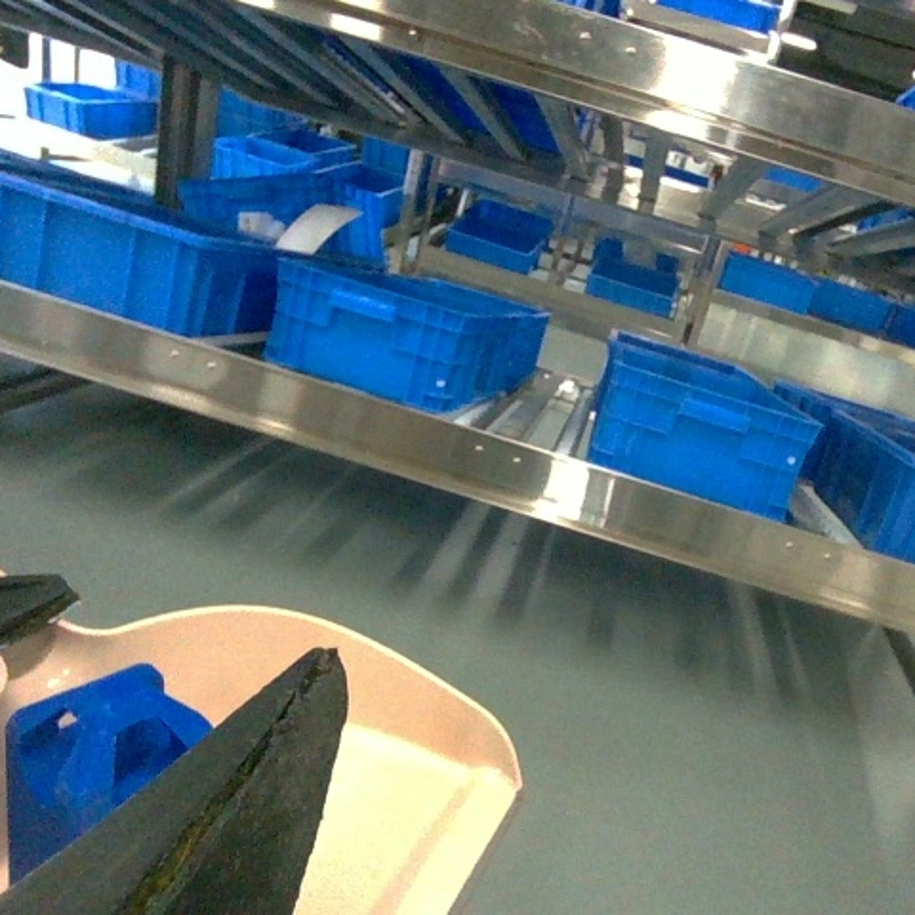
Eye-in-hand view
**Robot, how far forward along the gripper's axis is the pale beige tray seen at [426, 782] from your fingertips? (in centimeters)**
The pale beige tray seen at [426, 782]: 11.6 cm.

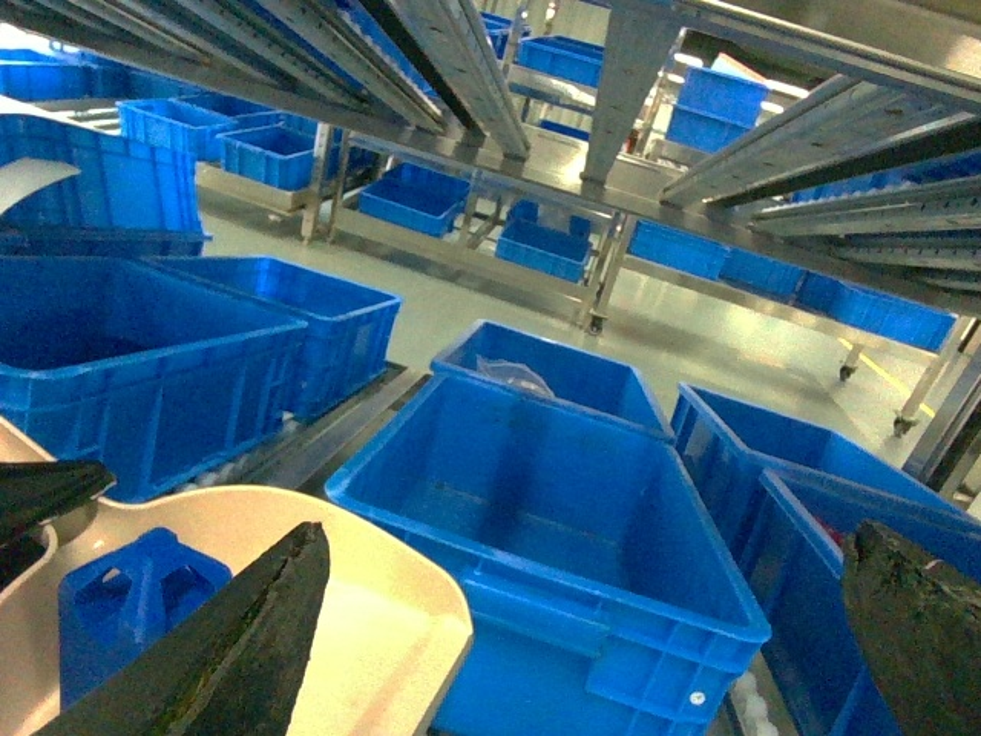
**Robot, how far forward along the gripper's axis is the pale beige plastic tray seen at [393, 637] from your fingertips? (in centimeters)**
The pale beige plastic tray seen at [393, 637]: 12.2 cm.

